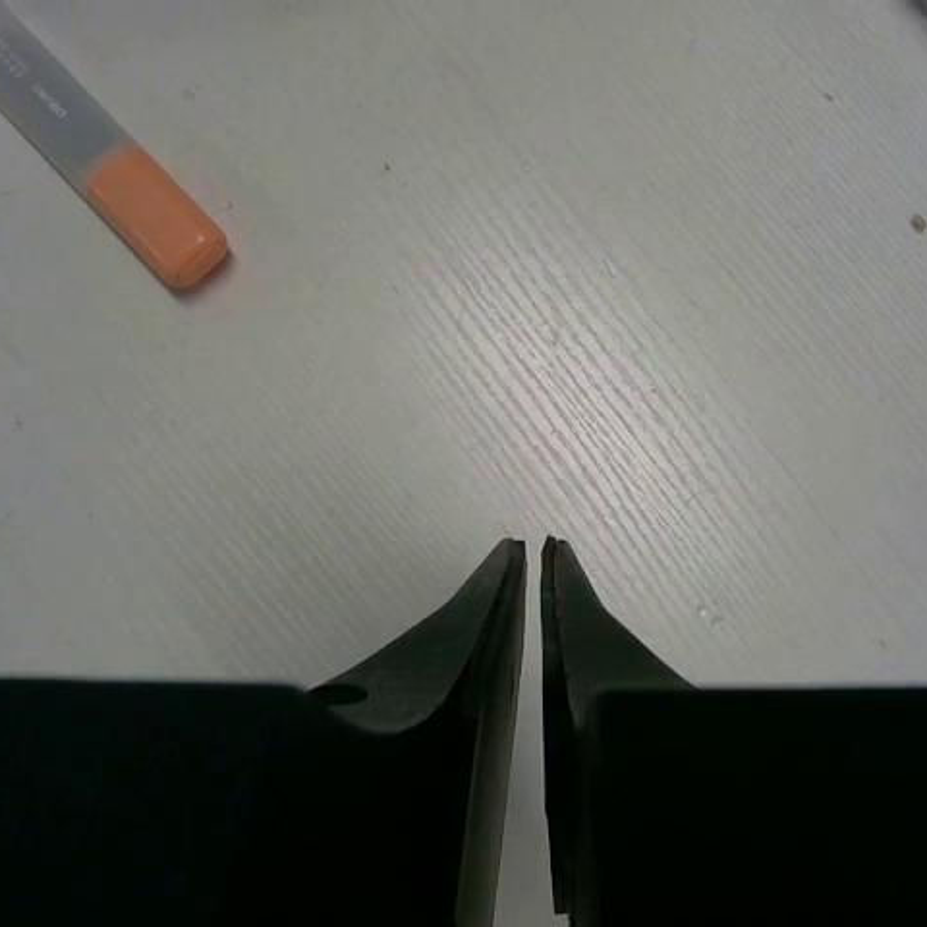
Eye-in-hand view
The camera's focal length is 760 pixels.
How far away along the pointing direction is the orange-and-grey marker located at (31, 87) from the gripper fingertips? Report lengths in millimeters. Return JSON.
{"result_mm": 159}
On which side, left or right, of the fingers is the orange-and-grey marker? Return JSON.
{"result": "left"}
